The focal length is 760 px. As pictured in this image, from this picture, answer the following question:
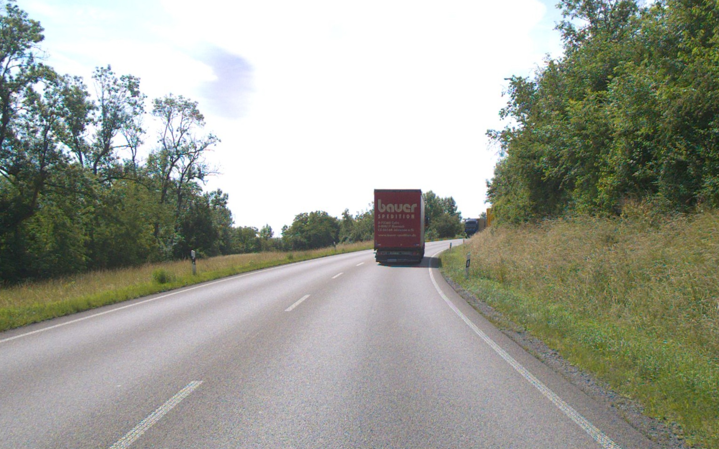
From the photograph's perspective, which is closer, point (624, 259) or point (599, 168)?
point (624, 259)

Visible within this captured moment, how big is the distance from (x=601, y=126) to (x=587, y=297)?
963 centimetres

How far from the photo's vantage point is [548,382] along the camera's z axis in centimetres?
823

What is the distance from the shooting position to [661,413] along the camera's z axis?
6.77m

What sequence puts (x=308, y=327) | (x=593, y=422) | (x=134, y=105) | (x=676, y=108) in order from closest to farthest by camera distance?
(x=593, y=422), (x=308, y=327), (x=676, y=108), (x=134, y=105)

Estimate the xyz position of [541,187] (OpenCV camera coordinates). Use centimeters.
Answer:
(883, -169, 3682)

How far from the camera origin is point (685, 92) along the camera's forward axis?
692 inches

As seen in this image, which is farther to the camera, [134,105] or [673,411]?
[134,105]

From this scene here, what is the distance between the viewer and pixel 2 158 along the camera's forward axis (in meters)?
60.4

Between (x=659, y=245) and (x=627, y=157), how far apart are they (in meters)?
7.49

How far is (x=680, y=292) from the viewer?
1161cm

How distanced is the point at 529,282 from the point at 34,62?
50.2 metres

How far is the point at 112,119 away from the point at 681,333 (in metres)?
72.4

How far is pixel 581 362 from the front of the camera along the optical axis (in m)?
9.46

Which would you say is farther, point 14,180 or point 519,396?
point 14,180

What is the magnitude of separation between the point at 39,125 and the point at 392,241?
98.2 ft

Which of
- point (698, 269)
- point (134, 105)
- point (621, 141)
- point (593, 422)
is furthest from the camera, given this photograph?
point (134, 105)

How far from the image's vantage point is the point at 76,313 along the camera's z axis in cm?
1555

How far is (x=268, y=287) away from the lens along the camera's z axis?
22.7m

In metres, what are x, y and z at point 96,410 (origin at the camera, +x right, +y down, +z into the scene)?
(-2.30, 1.55, 6.68)

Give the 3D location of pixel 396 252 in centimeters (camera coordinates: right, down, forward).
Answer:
(201, 144, 4075)

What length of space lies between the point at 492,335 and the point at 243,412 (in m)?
6.31

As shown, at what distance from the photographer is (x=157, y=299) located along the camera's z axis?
18935 millimetres
